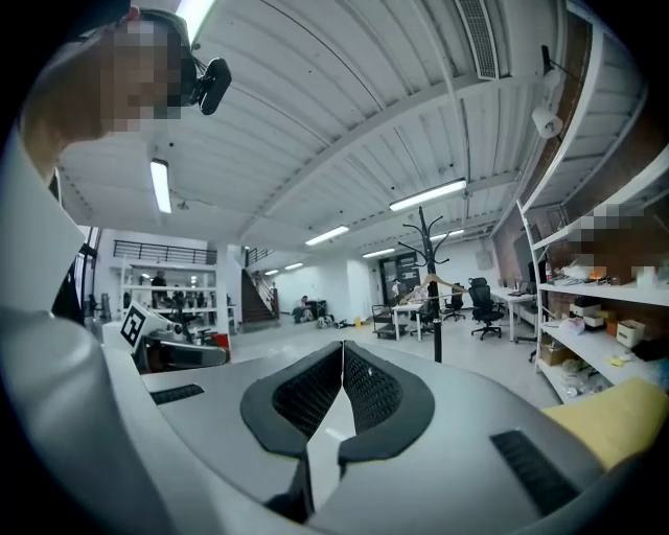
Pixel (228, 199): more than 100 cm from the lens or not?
Yes.
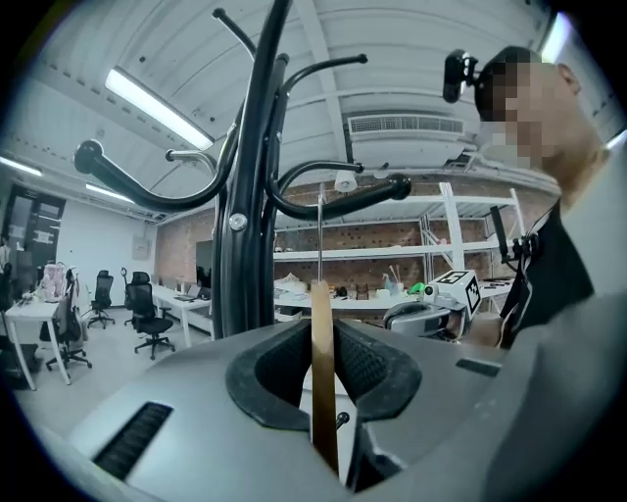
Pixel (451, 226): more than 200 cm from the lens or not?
No.
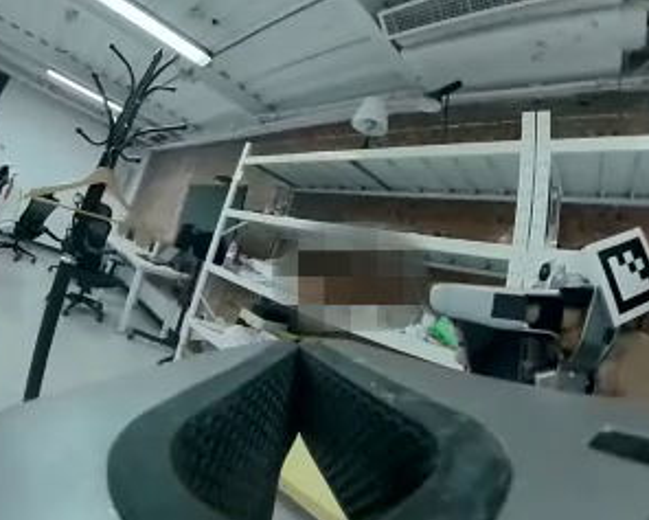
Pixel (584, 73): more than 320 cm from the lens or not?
No.
